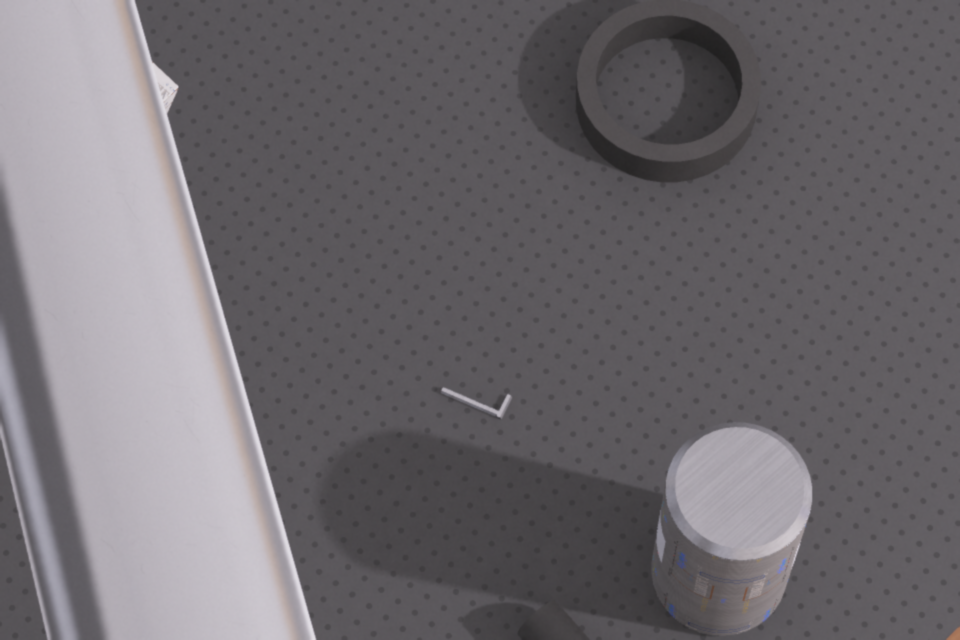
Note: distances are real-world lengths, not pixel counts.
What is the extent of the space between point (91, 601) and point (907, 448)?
2.168 ft

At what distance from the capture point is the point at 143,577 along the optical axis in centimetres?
80.5

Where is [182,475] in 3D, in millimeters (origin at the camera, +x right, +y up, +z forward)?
(-88, -46, 823)

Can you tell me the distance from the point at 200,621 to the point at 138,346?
3.72 inches

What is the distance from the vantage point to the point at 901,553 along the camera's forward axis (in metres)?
1.361

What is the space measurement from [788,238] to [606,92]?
0.412 feet

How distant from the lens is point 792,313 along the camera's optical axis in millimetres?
1412

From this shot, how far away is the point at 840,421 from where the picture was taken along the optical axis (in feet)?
4.556

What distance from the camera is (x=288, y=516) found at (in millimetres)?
1369

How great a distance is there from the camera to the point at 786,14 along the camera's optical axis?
1482 mm

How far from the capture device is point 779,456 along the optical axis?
1.251 m

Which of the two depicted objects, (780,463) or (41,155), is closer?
(41,155)

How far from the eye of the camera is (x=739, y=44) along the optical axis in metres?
1.447

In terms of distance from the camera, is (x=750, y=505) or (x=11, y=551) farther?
(x=11, y=551)

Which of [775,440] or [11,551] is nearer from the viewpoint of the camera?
[775,440]

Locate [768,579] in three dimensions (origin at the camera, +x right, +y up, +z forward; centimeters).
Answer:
(13.2, -11.9, 127.3)

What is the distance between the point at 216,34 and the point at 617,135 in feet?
0.737
